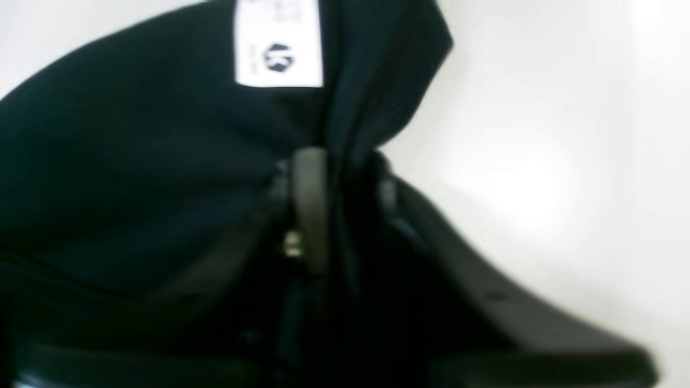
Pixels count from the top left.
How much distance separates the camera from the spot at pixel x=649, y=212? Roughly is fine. About 9 centimeters
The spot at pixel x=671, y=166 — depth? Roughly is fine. About 9 centimeters
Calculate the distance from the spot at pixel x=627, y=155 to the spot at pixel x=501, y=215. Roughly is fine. About 4 centimeters
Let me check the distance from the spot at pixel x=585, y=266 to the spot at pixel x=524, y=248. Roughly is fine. About 2 centimeters
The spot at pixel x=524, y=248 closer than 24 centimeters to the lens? Yes
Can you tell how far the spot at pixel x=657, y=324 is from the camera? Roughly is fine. About 9 centimeters
